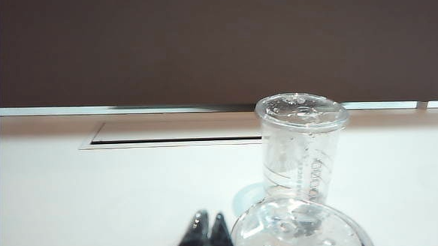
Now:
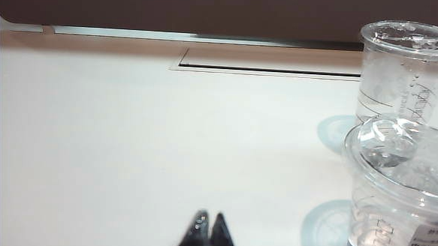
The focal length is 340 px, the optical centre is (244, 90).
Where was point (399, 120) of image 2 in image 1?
[285, 201]
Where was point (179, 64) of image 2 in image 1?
[92, 141]
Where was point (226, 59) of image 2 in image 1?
[144, 131]
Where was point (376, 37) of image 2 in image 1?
[267, 113]
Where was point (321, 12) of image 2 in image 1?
[237, 78]
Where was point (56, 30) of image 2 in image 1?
out of view
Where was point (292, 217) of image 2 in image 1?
out of view
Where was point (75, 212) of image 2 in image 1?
out of view
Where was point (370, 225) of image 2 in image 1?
out of view
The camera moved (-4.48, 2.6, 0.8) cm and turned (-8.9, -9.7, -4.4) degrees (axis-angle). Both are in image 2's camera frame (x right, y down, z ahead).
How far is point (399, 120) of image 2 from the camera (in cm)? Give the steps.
Same point in image 1: (285, 201)
Lens distortion: small
Corrected for the turn = (285, 201) rotated by (8.9, 9.7, 4.4) degrees = (336, 152)
Shift in x = 336 − 399 = -63 px
Pixels from centre = 336 − 244 = 92 px
Depth = (focal length × move right − pixels from centre × move ahead) ÷ shift = (340 × (-4.48) − 92 × 0.8) ÷ (-63) = (-1523.2 − 73.6) ÷ (-63) = -1596.8 ÷ (-63) = 25.3 cm
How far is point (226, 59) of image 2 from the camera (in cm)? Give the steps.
Same point in image 1: (144, 131)
Lens distortion: small
Corrected for the turn = (144, 131) rotated by (8.9, 9.7, 4.4) degrees = (204, 72)
Shift in x = 204 − 226 = -22 px
Pixels from centre = 204 − 244 = -40 px
Depth = (focal length × move right − pixels from centre × move ahead) ÷ shift = (340 × (-4.48) − (-40) × 0.8) ÷ (-22) = (-1523.2 − (-32)) ÷ (-22) = -1491.2 ÷ (-22) = 67.8 cm
